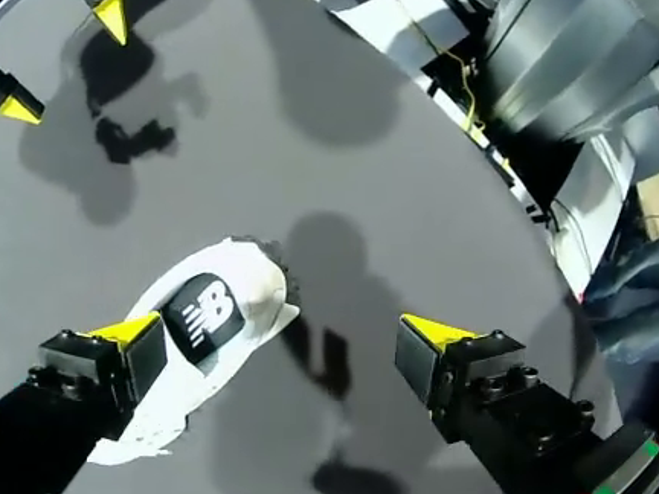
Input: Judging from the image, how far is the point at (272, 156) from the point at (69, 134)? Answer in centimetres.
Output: 26.4 cm
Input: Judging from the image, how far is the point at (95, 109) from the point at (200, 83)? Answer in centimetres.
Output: 14.3 cm
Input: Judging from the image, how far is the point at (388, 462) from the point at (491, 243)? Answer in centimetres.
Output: 25.3 cm
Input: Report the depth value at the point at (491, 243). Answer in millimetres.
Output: 315 mm
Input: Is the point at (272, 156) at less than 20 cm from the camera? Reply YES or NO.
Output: NO
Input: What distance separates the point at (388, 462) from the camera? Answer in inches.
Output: 11.0 in
